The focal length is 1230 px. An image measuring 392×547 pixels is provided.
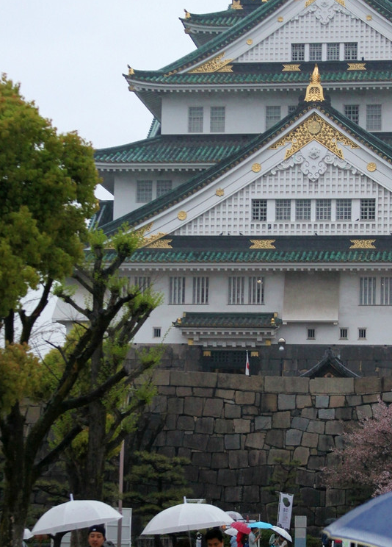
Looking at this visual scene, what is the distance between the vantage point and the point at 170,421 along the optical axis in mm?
38579

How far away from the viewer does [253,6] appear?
5684cm

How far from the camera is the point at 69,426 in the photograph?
104 ft

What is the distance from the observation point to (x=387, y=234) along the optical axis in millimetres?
44545

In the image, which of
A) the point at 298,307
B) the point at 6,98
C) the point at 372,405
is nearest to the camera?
the point at 6,98

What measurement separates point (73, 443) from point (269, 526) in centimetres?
533

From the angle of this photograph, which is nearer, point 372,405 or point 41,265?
point 41,265

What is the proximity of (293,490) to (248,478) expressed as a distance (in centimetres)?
151

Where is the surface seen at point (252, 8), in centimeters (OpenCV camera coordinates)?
(262, -1218, 5672)

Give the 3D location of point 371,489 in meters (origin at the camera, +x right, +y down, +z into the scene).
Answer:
(5.19, 6.40, 36.25)

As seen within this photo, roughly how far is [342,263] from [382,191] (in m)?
3.26

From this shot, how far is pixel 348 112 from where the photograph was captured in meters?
50.4

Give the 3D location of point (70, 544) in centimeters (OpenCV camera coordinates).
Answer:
(-307, 664, 3040)

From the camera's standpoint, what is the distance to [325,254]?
44.6 metres

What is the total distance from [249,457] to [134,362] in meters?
7.12

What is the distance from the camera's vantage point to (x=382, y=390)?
38.2 m

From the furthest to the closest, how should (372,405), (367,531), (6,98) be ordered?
(372,405), (6,98), (367,531)

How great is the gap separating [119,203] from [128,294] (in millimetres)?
29892

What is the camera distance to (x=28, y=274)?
16606 millimetres

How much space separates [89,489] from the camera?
924 inches

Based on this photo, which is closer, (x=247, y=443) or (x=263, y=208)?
(x=247, y=443)

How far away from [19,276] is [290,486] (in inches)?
893
